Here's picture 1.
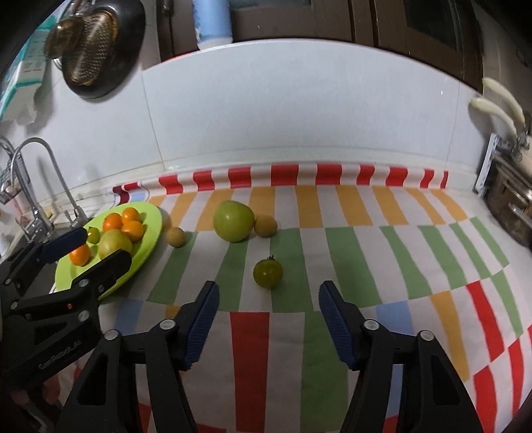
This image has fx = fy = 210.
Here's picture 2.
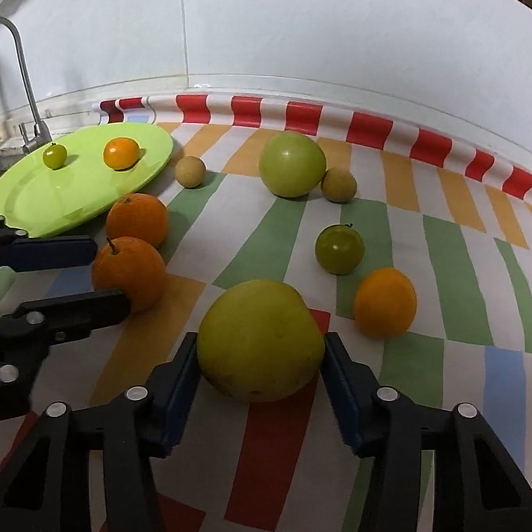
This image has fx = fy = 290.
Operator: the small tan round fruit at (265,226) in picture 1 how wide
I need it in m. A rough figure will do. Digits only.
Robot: 0.03
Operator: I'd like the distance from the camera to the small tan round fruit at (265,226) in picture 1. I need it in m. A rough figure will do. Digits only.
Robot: 0.24
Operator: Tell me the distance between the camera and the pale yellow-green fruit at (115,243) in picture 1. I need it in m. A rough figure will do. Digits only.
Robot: 0.20
